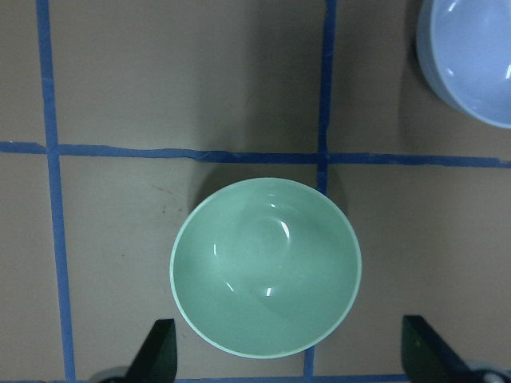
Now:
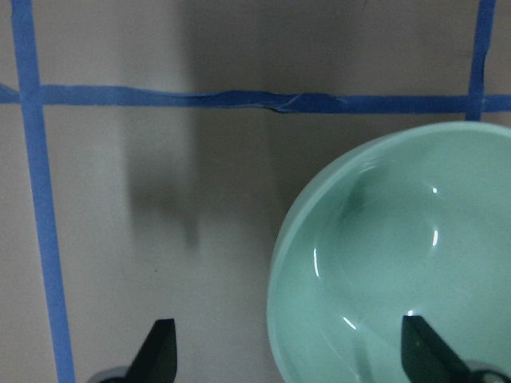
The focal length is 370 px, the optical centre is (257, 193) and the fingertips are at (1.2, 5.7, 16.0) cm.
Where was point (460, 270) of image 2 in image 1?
[302, 259]
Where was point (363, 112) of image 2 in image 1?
[249, 162]
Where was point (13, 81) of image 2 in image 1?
[43, 142]
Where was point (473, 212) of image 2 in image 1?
[314, 224]
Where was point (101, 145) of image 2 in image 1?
[92, 179]
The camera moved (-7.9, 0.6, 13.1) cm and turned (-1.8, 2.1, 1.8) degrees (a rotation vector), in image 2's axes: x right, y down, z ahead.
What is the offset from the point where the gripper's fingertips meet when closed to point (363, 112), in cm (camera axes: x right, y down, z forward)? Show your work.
In image 1: (249, 162)
Lens distortion: small
Without the rotation = (249, 162) rotated by (1.8, -2.1, -1.8) degrees = (234, 151)
Parallax in x = 234 - 363 = -129 px
Pixels from centre = 234 - 257 = -23 px
Depth = (focal length * move right - pixels from centre * move ahead) / parallax = (370 * (-7.9) - (-23) * 13.1) / (-129) = (-2923 - (-301.3)) / (-129) = -2621.7 / (-129) = 20.3 cm
Right of the camera = (x - centre x) * depth / focal length = (363 - 257) * 20.3 / 370 = 5.8 cm
Down from the camera = (y - centre y) * depth / focal length = (112 - 193) * 20.3 / 370 = -4.4 cm
From the fingertips = (right, down, depth) - fingertips = (5.8, -4.4, 20.3) - (1.2, 5.7, 16.0) = (4.6, -10.1, 4.3) cm
Is that point where the fingertips would close? no
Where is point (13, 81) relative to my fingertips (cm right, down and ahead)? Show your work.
In image 1: (43, 142)
Lens distortion: small
Without the rotation = (43, 142) rotated by (1.8, -2.1, -1.8) degrees = (22, 136)
Parallax in y = 136 - 81 = 55 px
Pixels from centre = 136 - 193 = -57 px
Depth = (focal length * move down - pixels from centre * move ahead) / parallax = (370 * 0.6 - (-57) * 13.1) / 55 = (222 - (-746.7)) / 55 = 968.7 / 55 = 17.6 cm
Right of the camera = (x - centre x) * depth / focal length = (13 - 257) * 17.6 / 370 = -11.6 cm
Down from the camera = (y - centre y) * depth / focal length = (81 - 193) * 17.6 / 370 = -5.3 cm
From the fingertips = (right, down, depth) - fingertips = (-11.6, -5.3, 17.6) - (1.2, 5.7, 16.0) = (-12.8, -11.0, 1.6) cm
Is that point where the fingertips would close? no
